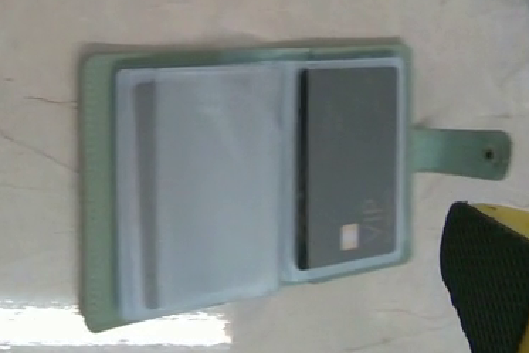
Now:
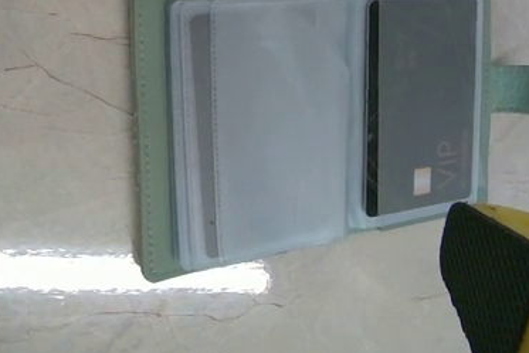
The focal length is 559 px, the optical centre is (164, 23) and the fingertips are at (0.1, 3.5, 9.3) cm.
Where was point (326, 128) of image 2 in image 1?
[261, 187]
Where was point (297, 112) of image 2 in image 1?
[233, 172]
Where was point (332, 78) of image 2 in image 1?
[266, 141]
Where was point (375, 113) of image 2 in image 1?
[306, 173]
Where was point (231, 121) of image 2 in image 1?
[172, 180]
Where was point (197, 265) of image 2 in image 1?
[137, 316]
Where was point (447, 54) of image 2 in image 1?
[371, 119]
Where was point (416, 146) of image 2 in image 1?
[344, 204]
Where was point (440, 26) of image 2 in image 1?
[363, 93]
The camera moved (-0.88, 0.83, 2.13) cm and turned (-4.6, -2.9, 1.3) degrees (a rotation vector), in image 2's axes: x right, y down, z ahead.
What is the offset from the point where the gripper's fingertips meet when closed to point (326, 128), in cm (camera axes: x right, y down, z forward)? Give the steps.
Match in image 1: (261, 187)
Lens distortion: small
With the camera's turn undone = (261, 187) rotated by (4.6, 2.9, -1.3) degrees = (291, 138)
Parallax in x = 291 − 326 = -35 px
Pixels from centre = 291 − 164 = 127 px
Depth = (focal length × move right − pixels from centre × move ahead) ÷ parallax = (559 × (-0.88) − 127 × 2.13) ÷ (-35) = (-491.92 − 270.51) ÷ (-35) = -762.43 ÷ (-35) = 21.8 cm
Right of the camera = (x − centre x) × depth ÷ focal length = (326 − 164) × 21.8 ÷ 559 = 6.3 cm
Down from the camera = (y − centre y) × depth ÷ focal length = (128 − 23) × 21.8 ÷ 559 = 4.1 cm
Offset = (right, down, depth) − fingertips = (6.3, 4.1, 21.8) − (0.1, 3.5, 9.3) = (6.2, 0.6, 12.5) cm
Between the fingers? no
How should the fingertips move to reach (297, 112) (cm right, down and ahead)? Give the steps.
Match in image 1: (233, 172)
Lens distortion: small
With the camera's turn undone = (233, 172) rotated by (4.6, 2.9, -1.3) degrees = (263, 124)
Parallax in x = 263 − 297 = -34 px
Pixels from centre = 263 − 164 = 99 px
Depth = (focal length × move right − pixels from centre × move ahead) ÷ parallax = (559 × (-0.88) − 99 × 2.13) ÷ (-34) = (-491.92 − 210.87) ÷ (-34) = -702.79 ÷ (-34) = 20.7 cm
Right of the camera = (x − centre x) × depth ÷ focal length = (297 − 164) × 20.7 ÷ 559 = 4.9 cm
Down from the camera = (y − centre y) × depth ÷ focal length = (112 − 23) × 20.7 ÷ 559 = 3.3 cm
Offset = (right, down, depth) − fingertips = (4.9, 3.3, 20.7) − (0.1, 3.5, 9.3) = (4.8, -0.2, 11.4) cm
Between the fingers? no
